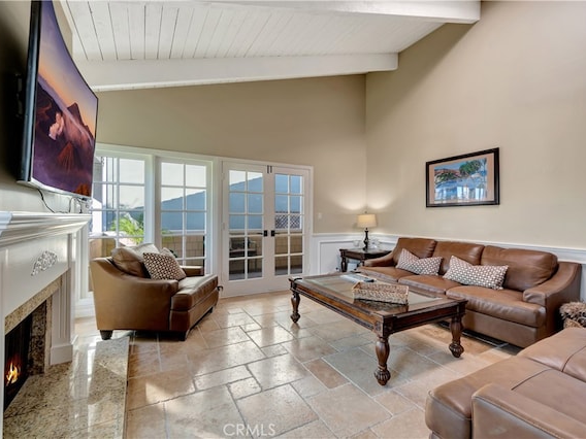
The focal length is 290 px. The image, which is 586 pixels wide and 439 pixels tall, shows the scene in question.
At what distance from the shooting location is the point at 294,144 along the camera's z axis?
4787 millimetres

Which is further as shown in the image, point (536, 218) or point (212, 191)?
point (212, 191)

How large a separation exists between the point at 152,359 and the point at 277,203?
9.21ft

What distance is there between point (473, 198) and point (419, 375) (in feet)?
8.18

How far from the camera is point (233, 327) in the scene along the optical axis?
122 inches

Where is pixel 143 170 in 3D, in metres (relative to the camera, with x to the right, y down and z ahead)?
(-1.90, -0.63, 3.84)

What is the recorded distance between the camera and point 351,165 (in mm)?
5276

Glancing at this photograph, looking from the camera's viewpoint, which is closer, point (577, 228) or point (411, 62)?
point (577, 228)

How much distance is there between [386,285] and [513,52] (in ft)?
10.2

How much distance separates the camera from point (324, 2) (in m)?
2.60

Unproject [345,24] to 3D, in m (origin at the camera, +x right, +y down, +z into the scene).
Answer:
(0.60, -2.24, 3.35)

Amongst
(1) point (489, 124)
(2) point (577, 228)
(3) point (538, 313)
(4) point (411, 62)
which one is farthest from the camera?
(4) point (411, 62)

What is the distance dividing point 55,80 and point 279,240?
3.54 metres

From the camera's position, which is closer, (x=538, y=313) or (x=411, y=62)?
(x=538, y=313)

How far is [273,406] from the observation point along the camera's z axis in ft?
5.97

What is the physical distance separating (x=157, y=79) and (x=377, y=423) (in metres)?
3.60

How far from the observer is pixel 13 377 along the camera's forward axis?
1.73m

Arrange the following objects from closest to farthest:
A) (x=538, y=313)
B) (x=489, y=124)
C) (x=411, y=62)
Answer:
1. (x=538, y=313)
2. (x=489, y=124)
3. (x=411, y=62)

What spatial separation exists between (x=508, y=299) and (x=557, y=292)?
0.38 metres

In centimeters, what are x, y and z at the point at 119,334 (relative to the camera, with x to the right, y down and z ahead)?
(-169, 112, 294)

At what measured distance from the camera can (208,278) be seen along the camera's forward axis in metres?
3.35

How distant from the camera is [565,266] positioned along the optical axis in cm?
275

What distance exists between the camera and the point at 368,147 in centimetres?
532
